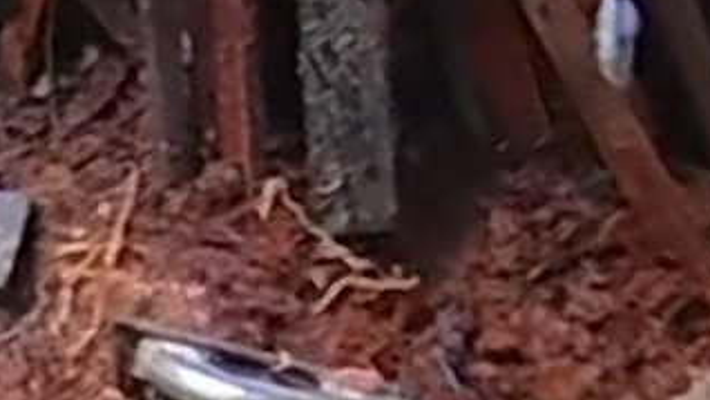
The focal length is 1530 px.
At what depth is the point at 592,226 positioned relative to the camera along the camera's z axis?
1.81 m

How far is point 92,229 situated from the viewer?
173.1cm

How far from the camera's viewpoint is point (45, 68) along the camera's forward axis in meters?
1.86

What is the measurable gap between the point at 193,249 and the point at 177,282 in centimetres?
4.2

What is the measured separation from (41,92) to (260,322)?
16.82 inches

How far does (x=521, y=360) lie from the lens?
1.70m

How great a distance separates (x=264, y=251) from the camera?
5.587 feet

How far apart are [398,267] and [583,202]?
0.25 m

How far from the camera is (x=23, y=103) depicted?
1.84 m

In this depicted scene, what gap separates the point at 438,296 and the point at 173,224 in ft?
1.01

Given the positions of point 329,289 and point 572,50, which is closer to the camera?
point 329,289

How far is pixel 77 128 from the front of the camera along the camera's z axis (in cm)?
183.1

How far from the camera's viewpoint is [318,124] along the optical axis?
174.1 cm

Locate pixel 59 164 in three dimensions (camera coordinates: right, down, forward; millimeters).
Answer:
(-351, -42, 1795)

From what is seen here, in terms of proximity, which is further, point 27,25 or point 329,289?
point 27,25

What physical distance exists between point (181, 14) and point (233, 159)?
0.18 meters

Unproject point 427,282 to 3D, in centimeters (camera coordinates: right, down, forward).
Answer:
(8.0, 9.2, 173.1)

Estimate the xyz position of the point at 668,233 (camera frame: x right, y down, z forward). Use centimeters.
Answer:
(36.3, 3.8, 182.9)

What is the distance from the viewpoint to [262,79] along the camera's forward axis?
1764 millimetres

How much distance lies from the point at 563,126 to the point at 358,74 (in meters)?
0.28
